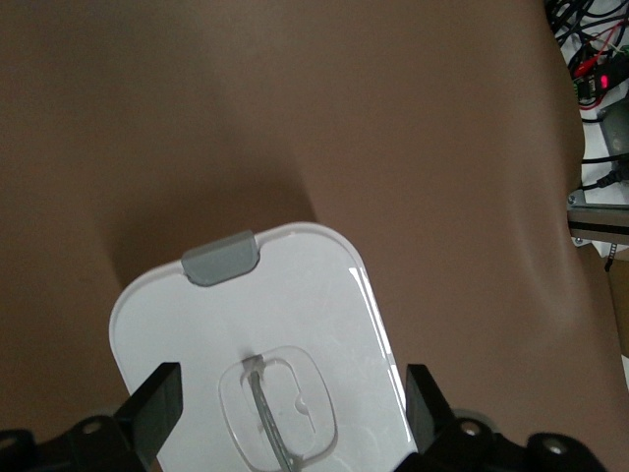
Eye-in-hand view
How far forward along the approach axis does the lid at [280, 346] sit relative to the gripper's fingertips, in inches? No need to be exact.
7
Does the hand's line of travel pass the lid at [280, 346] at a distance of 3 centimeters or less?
nope
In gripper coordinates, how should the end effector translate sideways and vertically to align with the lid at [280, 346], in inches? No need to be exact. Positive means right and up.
[-1, -2]
